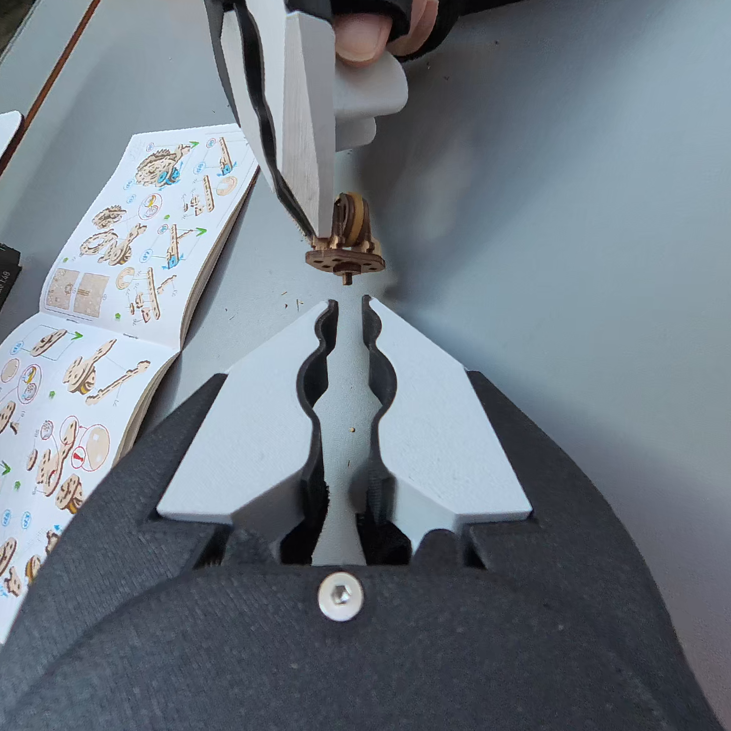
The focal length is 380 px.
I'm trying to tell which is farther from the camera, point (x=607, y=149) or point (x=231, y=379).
My answer is point (x=607, y=149).
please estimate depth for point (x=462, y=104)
About 7.0 inches.
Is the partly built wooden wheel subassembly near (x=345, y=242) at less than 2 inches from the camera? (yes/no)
No
